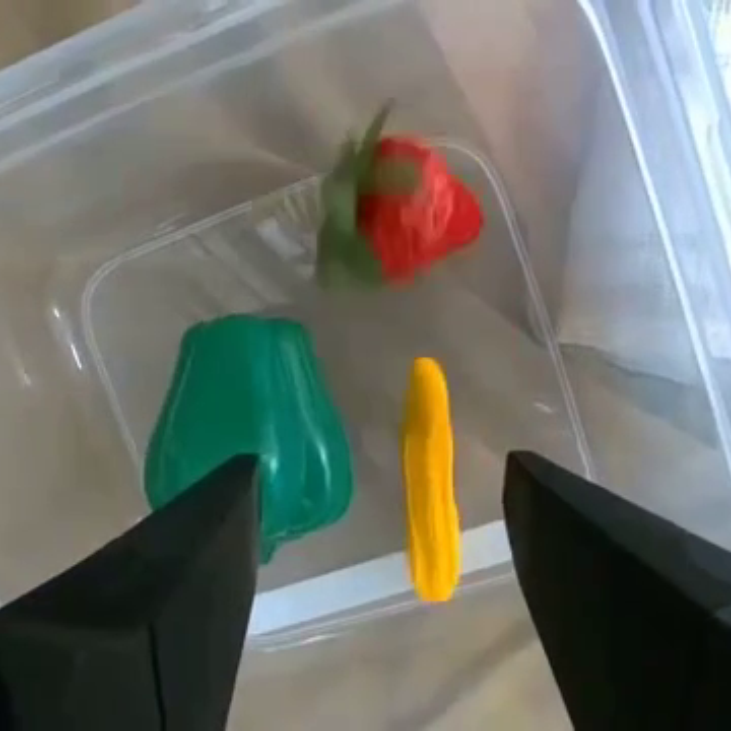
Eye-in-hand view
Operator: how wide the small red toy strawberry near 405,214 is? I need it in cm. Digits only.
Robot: 4.5
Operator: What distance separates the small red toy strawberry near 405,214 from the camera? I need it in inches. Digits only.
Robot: 6.2
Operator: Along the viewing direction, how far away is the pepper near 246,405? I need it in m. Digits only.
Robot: 0.136
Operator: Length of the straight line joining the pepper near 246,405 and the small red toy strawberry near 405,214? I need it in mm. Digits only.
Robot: 60
